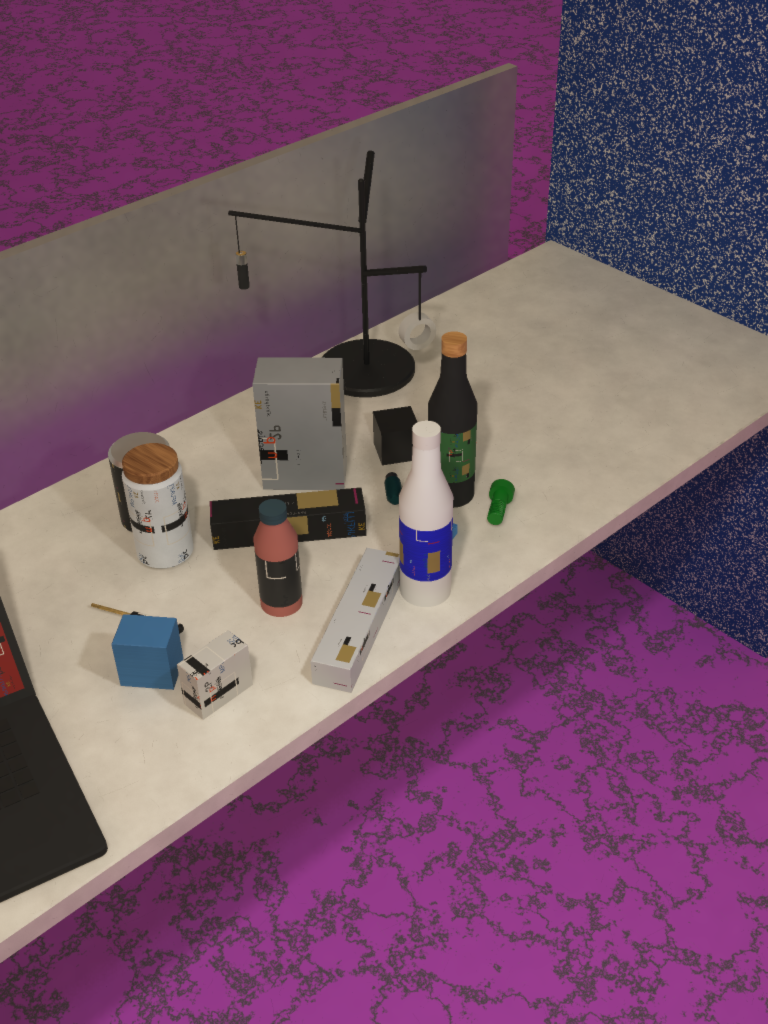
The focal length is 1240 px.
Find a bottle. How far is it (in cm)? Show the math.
Location: (455, 418)
Edges: (428, 419), (476, 419)
Apparent span = 476 - 428 = 48 px
Actual span: about 5.8 cm
Distance from the camera = focal length * actual span / apparent span = 1240 * 5.8 / 48 = 149.8 cm
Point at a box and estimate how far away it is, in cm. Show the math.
Location: (215, 674)
Edges: (183, 696), (248, 653)
Apparent span = sqrt((248 - 183)^2 + (696 - 653)^2) = 78 px
Actual span: about 8.1 cm
Distance from the camera = focal length * actual span / apparent span = 1240 * 8.1 / 78 = 128.8 cm
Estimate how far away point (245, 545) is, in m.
1.512
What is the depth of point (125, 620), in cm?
132.6
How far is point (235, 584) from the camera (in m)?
1.463
